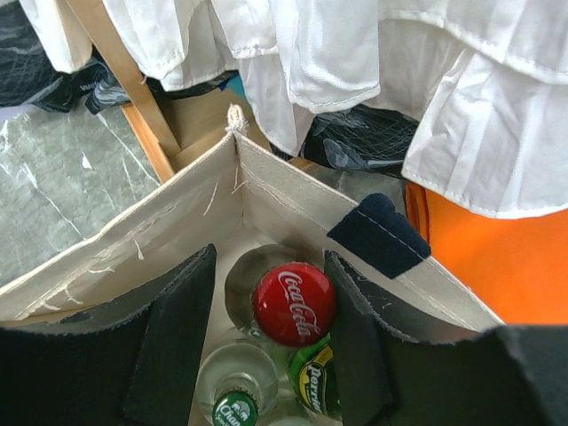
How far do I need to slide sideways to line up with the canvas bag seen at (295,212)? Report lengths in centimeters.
It's 1.1 cm right.
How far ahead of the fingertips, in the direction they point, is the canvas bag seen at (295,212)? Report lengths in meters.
Around 0.026 m forward.
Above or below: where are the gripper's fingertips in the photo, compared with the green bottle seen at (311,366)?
The gripper's fingertips appear above the green bottle seen at (311,366) in the photo.
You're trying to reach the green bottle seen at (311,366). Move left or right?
Right, no doubt.
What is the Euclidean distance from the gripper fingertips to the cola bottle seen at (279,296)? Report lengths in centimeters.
approx 4.2 cm
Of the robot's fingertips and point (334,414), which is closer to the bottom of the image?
Point (334,414) is closer to the bottom edge than the robot's fingertips.
